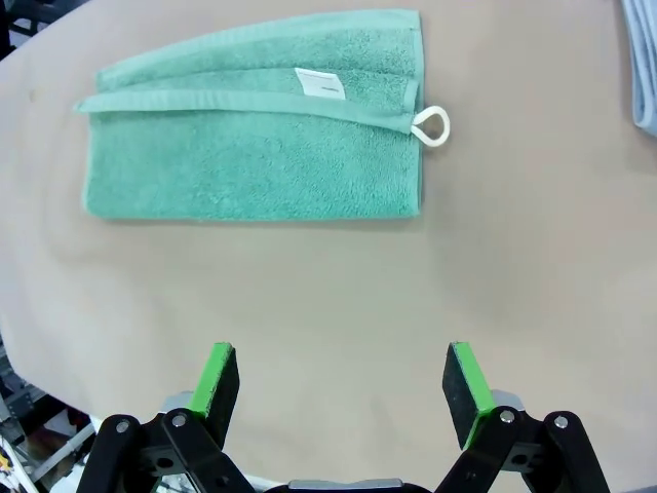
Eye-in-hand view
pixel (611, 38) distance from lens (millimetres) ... 206
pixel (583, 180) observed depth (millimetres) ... 242
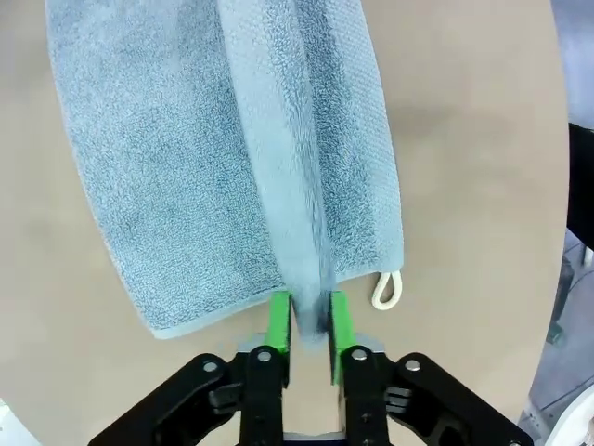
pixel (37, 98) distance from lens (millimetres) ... 148
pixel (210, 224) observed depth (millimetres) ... 186
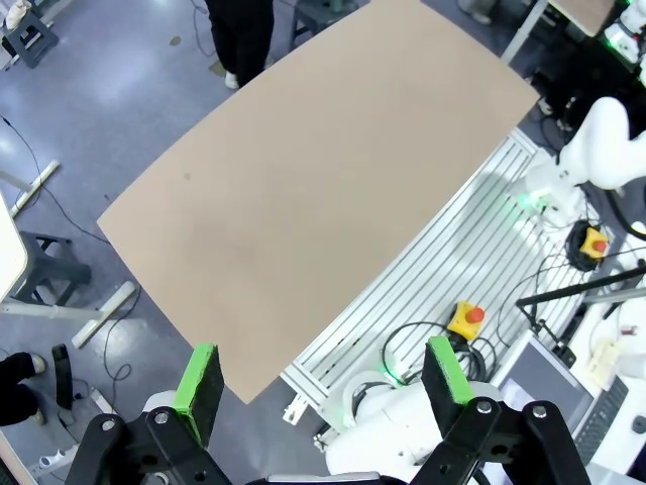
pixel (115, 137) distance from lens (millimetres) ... 1871
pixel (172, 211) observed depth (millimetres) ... 838
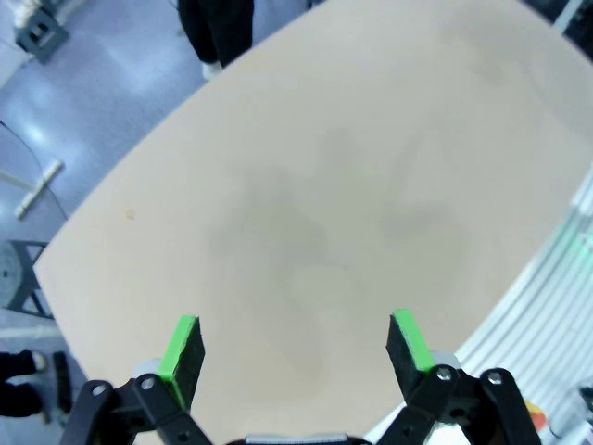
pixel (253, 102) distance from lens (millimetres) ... 534
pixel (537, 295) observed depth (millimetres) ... 533
